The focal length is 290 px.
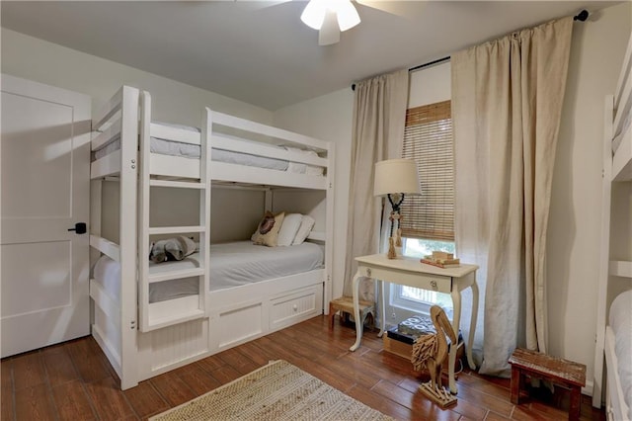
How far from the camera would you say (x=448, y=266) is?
1932 mm

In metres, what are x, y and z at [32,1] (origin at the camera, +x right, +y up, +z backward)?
(-1.76, 1.29, -1.81)

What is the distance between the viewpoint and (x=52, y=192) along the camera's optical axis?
227cm

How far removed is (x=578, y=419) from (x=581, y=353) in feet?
1.50

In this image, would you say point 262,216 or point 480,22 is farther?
point 262,216

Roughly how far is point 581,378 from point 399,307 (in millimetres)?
1316

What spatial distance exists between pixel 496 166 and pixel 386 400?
1664mm

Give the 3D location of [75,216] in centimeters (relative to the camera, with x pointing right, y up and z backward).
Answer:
(-195, -5, -236)

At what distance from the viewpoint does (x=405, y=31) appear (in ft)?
6.66

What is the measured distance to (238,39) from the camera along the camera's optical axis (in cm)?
217

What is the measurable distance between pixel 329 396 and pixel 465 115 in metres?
2.14

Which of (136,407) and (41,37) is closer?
(136,407)

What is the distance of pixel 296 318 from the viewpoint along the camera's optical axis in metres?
2.77

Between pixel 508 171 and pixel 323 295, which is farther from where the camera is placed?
pixel 323 295

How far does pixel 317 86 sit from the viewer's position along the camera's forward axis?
3.02 m

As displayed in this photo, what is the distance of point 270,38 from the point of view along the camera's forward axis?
2.15m

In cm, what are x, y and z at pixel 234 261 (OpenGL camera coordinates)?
(-64, -40, -229)

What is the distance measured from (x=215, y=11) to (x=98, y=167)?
4.76ft

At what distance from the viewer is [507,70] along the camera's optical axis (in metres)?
1.99

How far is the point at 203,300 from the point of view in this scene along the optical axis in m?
2.06

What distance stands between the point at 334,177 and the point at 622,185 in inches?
83.5

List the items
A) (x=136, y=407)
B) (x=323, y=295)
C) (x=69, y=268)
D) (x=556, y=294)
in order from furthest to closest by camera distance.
(x=323, y=295)
(x=69, y=268)
(x=556, y=294)
(x=136, y=407)

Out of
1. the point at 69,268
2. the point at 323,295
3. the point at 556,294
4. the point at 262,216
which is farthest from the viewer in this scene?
the point at 262,216
